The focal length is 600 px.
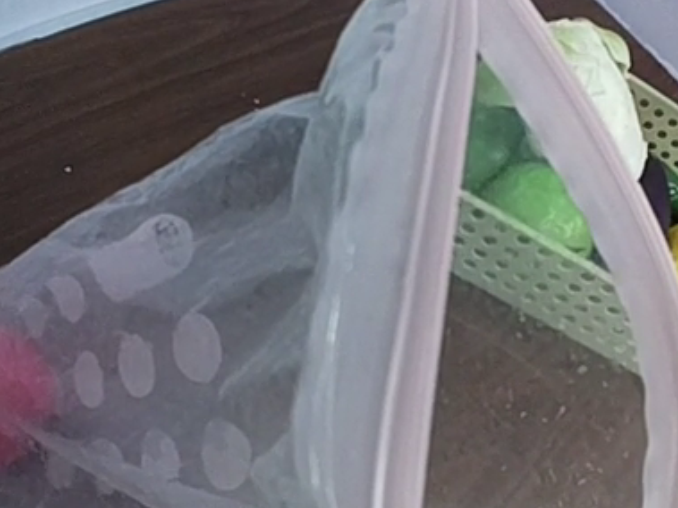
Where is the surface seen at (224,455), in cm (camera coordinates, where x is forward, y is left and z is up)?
(27.9, 5.7, -9.7)

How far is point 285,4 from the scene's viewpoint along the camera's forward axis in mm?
493

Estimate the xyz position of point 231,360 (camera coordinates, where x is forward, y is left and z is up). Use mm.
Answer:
(300, 55, -53)

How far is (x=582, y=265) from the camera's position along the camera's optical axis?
32.8 cm

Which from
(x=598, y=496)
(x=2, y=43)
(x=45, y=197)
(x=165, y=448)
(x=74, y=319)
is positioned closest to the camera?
(x=165, y=448)

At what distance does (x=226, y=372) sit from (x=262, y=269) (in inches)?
2.36

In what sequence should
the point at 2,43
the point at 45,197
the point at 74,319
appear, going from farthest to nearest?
the point at 2,43
the point at 45,197
the point at 74,319

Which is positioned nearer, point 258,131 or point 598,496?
point 598,496

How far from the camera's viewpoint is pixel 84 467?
27.1cm

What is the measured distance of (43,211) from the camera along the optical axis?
349 mm

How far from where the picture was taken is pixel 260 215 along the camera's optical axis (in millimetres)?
348

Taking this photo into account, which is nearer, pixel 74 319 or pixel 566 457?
pixel 74 319

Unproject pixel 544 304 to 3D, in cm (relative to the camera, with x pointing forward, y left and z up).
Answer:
(36.4, -13.0, -3.2)

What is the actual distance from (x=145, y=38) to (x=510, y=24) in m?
0.402

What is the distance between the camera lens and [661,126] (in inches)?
17.18

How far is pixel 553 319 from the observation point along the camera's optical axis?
36.9 centimetres

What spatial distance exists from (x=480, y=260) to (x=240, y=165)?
0.160 m

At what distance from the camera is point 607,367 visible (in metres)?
0.372

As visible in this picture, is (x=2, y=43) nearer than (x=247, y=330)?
No

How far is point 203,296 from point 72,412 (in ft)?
0.307

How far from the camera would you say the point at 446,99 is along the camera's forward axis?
3.80 inches

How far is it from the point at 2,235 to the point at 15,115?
0.323 feet

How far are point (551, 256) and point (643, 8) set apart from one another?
0.497 metres
